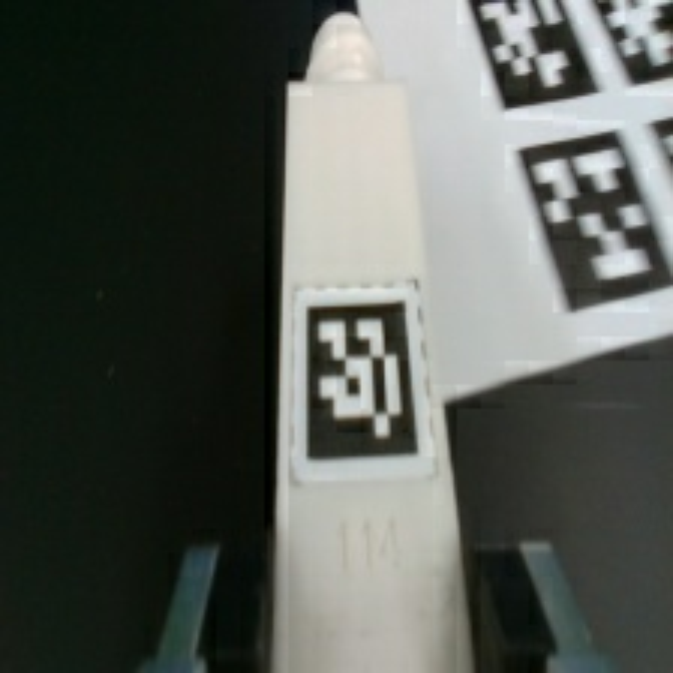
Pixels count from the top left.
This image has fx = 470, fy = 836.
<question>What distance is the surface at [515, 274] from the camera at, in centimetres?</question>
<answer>17.6</answer>
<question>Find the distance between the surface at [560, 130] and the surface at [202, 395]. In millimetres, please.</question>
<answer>156</answer>
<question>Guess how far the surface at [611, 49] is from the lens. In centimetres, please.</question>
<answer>22.0</answer>
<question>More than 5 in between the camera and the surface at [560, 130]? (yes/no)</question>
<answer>Yes.</answer>
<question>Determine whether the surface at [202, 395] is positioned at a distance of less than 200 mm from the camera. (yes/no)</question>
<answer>Yes.</answer>
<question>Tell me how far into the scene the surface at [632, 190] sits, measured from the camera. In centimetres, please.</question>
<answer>19.0</answer>
